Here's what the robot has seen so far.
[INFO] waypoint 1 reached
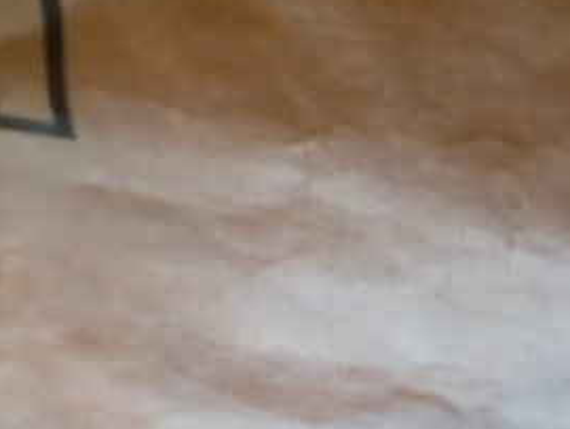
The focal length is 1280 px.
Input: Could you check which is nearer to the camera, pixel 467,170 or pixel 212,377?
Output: Pixel 467,170
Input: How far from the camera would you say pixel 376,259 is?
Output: 0.220m
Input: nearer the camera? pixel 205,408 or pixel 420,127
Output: Pixel 420,127
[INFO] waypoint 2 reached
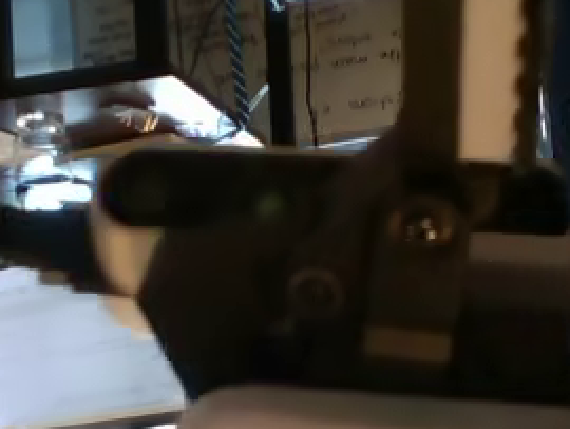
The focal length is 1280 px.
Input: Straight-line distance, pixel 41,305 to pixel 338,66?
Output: 0.736m
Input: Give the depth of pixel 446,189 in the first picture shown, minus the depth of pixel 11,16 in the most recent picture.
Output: -2.431m
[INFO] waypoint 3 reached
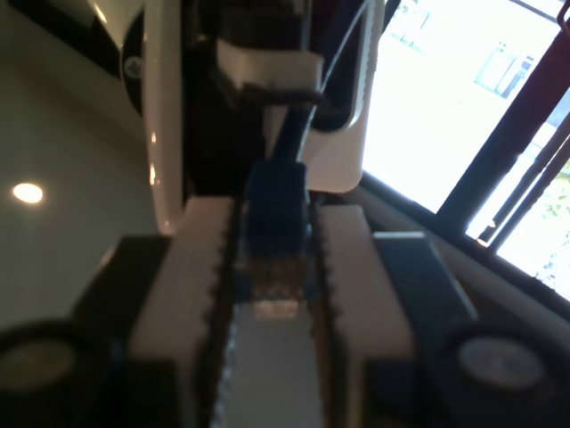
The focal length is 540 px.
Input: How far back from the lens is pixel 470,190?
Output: 2.732m
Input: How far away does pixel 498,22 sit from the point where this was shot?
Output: 2.495m
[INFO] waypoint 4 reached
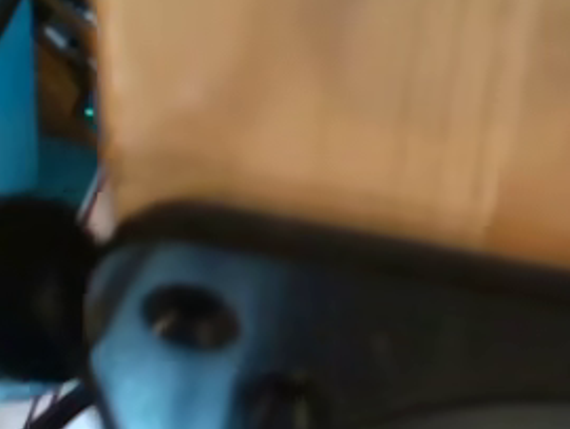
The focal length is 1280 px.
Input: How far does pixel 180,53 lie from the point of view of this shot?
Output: 0.134m
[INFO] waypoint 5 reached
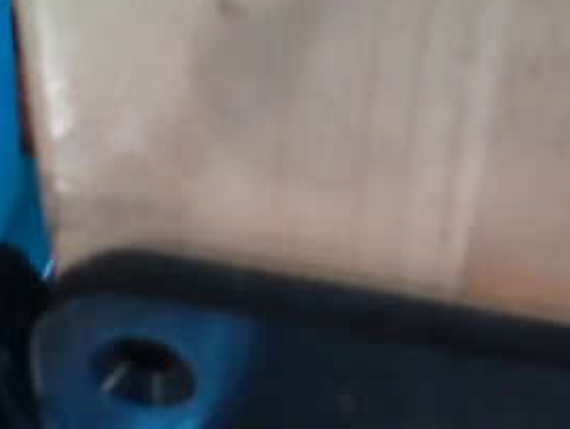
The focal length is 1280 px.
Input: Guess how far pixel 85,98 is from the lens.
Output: 0.125m
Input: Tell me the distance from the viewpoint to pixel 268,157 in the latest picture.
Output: 0.126m
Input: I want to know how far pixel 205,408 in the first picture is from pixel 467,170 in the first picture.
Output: 0.097m
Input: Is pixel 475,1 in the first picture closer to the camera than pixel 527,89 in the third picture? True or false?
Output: True
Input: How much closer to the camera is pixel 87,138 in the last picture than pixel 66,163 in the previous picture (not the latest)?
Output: 0.837m
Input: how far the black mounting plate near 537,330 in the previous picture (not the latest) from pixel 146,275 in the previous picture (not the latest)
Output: 0.045m
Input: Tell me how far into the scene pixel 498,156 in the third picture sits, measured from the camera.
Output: 2.620m
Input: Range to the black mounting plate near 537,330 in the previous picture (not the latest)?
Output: 0.142m
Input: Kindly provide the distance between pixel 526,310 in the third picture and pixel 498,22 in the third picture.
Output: 1.340m
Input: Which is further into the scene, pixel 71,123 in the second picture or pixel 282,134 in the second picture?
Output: Pixel 282,134 in the second picture
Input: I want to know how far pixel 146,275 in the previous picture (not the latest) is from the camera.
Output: 0.148m
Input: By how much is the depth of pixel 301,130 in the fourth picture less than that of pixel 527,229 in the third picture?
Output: 2.555m
